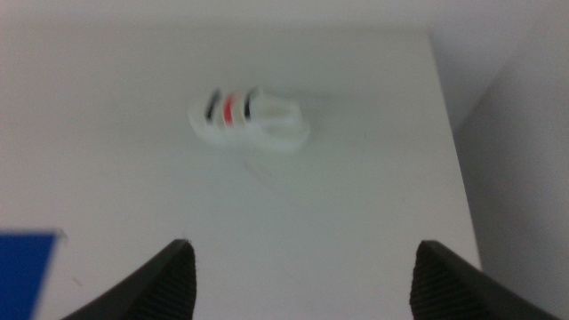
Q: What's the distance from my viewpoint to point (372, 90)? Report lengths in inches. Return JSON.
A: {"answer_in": 18.9}
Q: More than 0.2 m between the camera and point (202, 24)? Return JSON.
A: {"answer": true}
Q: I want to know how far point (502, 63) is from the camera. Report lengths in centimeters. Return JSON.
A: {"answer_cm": 60.9}
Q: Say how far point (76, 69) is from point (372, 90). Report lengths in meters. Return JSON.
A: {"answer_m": 0.345}
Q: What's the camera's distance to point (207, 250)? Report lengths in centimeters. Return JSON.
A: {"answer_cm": 37.9}
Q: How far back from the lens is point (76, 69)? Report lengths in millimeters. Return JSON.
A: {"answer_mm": 465}
